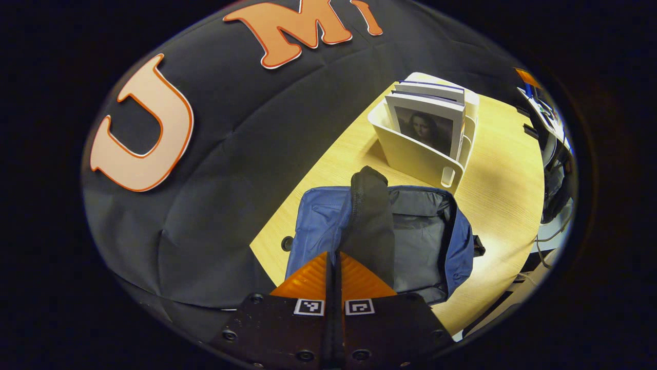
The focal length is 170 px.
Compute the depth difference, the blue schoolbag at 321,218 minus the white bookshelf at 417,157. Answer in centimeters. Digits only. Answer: 6.3
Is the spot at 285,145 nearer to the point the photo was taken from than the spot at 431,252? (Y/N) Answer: N.
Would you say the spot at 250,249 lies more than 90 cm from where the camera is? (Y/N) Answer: N.
